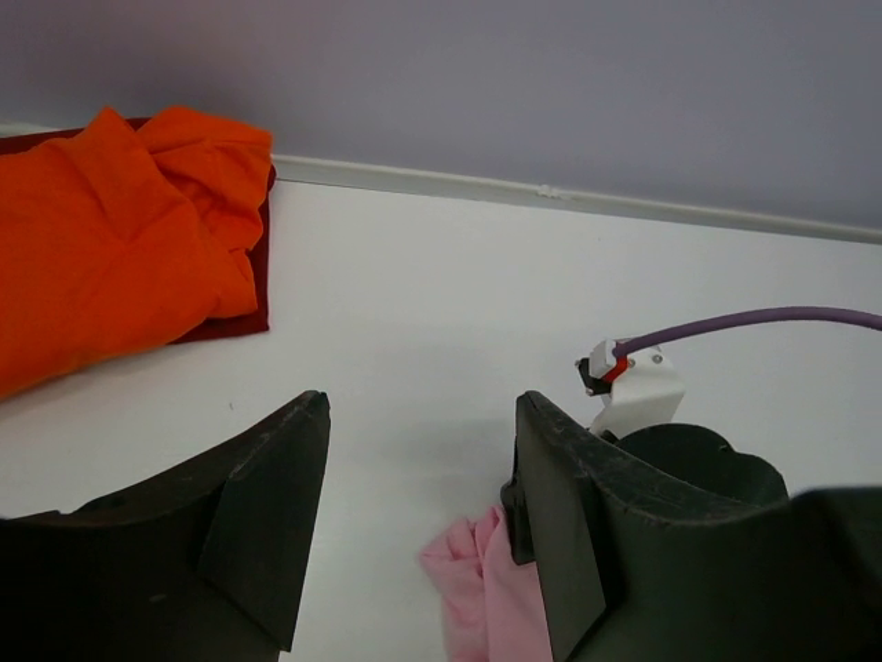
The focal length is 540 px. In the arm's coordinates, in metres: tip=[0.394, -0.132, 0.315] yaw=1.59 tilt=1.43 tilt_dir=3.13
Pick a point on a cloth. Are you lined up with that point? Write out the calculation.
Cloth: pixel (130, 228)
Where the gripper would land if lowered straight down: (350, 560)
Gap right in the image ≈ -0.201 m
Gap up in the image ≈ 0.235 m
Image right, in the arm's axes = (cos(yaw), sin(yaw)) = (cos(1.59), sin(1.59)) = (-0.019, 1.000)
Image up, in the arm's axes = (-sin(yaw), cos(yaw)) = (-1.000, -0.019)
Move = gap right × image right + gap up × image up = -0.201 × (-0.019, 1.000) + 0.235 × (-1.000, -0.019) = (-0.231, -0.205) m
Goal = tip + move = (0.394, -0.132) + (-0.231, -0.205) = (0.163, -0.337) m
Distance to move = √((-0.231)² + (-0.205)²) = 0.309 m
Lined up (within 0.02 m)? 0.309 ≥ 0.02, so no
